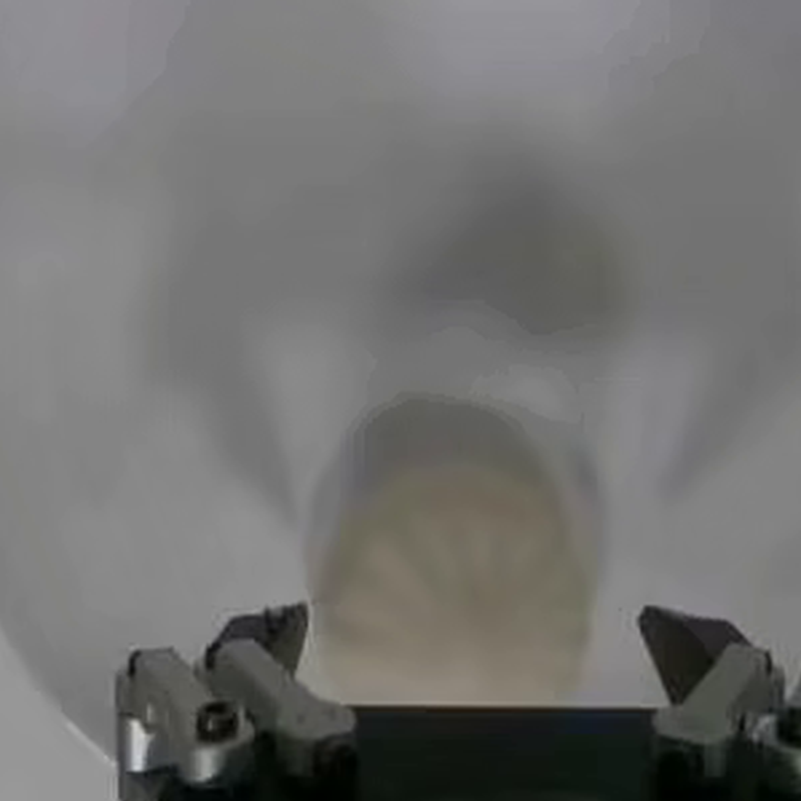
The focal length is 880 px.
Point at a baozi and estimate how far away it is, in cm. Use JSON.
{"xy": [454, 553], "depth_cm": 25.8}
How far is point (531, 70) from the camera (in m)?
0.247
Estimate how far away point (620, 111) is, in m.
0.252
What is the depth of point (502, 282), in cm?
25.6
